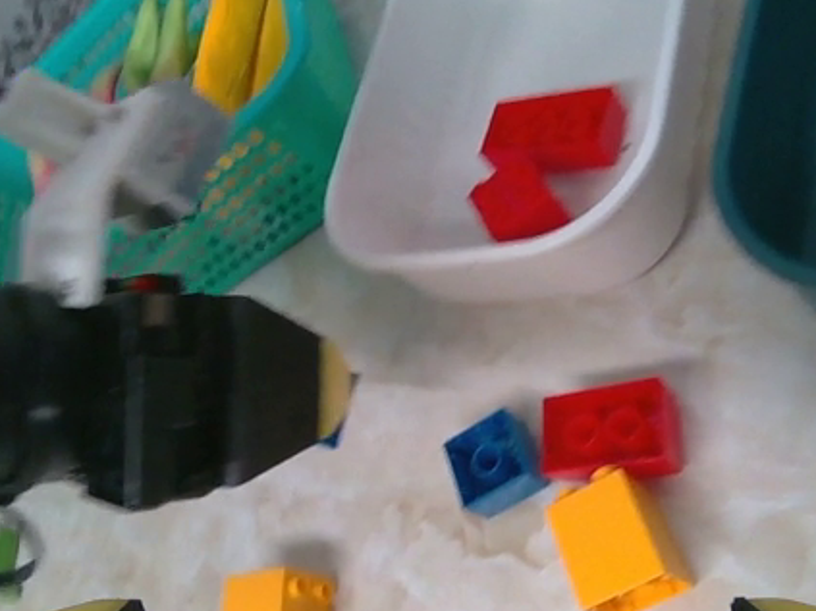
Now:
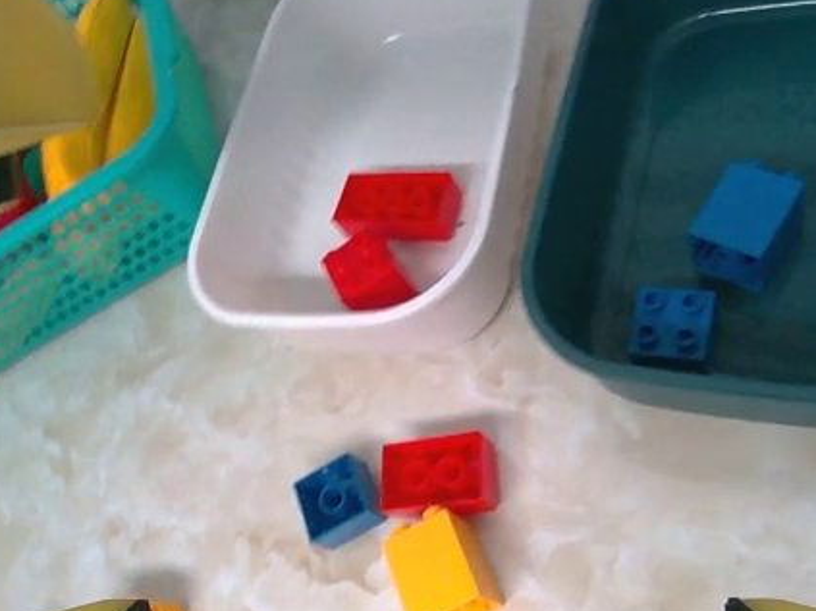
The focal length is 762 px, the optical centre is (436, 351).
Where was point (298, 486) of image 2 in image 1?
[448, 446]
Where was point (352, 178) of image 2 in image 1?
[499, 107]
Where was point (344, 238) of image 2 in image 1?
[492, 170]
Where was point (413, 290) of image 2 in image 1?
[573, 219]
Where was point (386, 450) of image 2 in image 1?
[547, 403]
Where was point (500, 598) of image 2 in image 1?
[690, 577]
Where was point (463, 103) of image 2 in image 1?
[625, 10]
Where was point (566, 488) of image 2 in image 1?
[771, 445]
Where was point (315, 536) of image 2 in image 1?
[468, 503]
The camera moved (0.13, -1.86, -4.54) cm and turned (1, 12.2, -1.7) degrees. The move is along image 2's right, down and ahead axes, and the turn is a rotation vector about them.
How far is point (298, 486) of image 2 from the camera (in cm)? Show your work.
Same point in image 1: (448, 446)
Lens distortion: small
With the camera's turn undone = (448, 446) rotated by (-1, -12.2, 1.7) degrees = (280, 460)
Disparity in y = 460 - 486 = -26 px
Pixels from centre = 460 - 351 = 109 px
Depth = (focal length × move down - pixels from centre × move ahead) / disparity = (762 × (-1.86) - 109 × (-4.54)) / (-26) = (-1417.32 - (-494.86)) / (-26) = -922.46 / (-26) = 35.5 cm
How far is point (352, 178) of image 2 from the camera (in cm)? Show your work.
Same point in image 1: (499, 107)
Lens distortion: small
With the camera's turn undone = (499, 107) rotated by (-1, -12.2, 1.7) degrees = (343, 120)
Disparity in y = 120 - 178 = -58 px
Pixels from centre = 120 - 351 = -231 px
Depth = (focal length × move down - pixels from centre × move ahead) / disparity = (762 × (-1.86) - (-231) × (-4.54)) / (-58) = (-1417.32 - 1048.74) / (-58) = -2466.06 / (-58) = 42.5 cm
